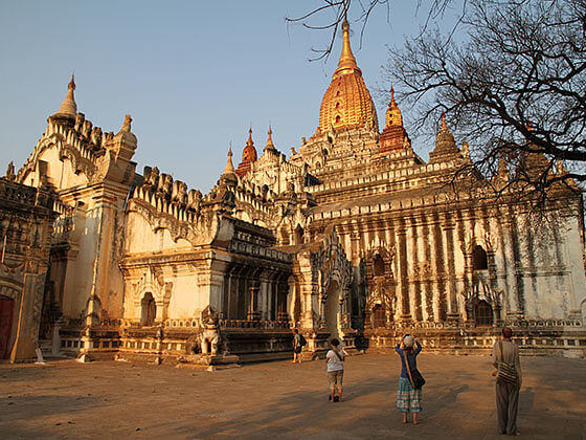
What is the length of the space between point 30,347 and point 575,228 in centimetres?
2725

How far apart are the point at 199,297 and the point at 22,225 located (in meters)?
7.42

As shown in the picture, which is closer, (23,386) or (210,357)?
(23,386)

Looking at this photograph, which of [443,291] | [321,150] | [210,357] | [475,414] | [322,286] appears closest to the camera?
[475,414]

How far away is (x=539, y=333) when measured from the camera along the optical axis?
25556mm

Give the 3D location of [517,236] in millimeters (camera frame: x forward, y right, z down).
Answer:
(27444, 12950, 934)

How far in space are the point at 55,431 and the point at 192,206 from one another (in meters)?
15.3

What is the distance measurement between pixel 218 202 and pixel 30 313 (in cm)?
829

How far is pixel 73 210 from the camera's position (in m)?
22.1

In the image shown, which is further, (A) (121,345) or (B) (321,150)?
(B) (321,150)

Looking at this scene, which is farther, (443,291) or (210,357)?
(443,291)

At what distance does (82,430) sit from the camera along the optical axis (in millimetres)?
7782

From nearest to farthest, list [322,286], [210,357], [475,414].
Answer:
1. [475,414]
2. [210,357]
3. [322,286]

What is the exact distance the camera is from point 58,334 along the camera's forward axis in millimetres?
21096

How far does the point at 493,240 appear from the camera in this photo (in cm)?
2809

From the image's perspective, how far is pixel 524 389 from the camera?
1303 cm

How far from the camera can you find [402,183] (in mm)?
39770

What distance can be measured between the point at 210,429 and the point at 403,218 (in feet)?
81.6

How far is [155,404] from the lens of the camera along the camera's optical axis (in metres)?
10.0

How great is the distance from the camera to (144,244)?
21254 millimetres

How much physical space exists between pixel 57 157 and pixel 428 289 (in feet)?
74.0

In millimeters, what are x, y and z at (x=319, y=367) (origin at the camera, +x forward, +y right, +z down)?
(19104, 1075, 5926)

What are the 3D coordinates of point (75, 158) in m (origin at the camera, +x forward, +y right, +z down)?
(23.23, -10.70, -3.02)
